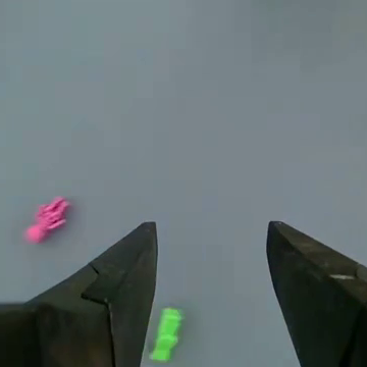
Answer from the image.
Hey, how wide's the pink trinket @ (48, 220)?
1.8 cm
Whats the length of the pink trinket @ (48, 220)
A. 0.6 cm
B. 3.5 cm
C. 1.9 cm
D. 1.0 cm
B
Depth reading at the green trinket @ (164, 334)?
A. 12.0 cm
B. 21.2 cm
B
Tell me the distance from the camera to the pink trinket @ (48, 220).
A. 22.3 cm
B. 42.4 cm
A
